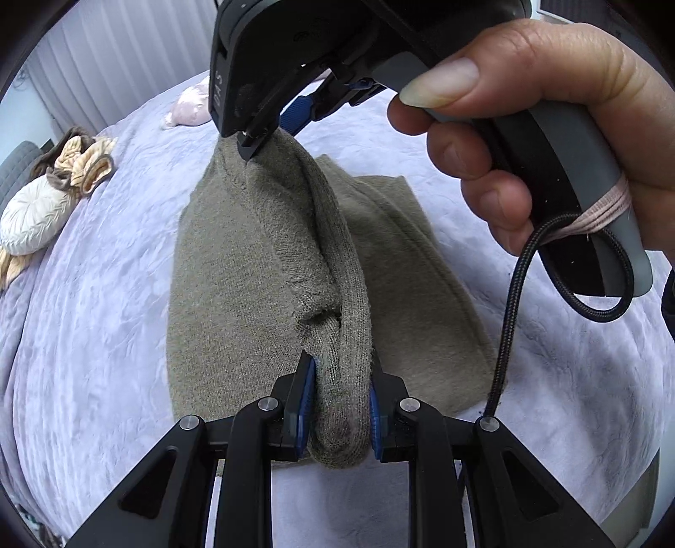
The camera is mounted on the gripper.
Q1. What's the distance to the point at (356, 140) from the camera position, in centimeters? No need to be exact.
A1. approximately 29 cm

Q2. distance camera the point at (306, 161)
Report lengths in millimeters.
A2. approximately 140 mm

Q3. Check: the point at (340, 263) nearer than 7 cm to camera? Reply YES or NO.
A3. NO

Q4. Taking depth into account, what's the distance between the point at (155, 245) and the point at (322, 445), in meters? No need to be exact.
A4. approximately 0.31 m

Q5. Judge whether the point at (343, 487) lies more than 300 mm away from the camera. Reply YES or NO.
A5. NO

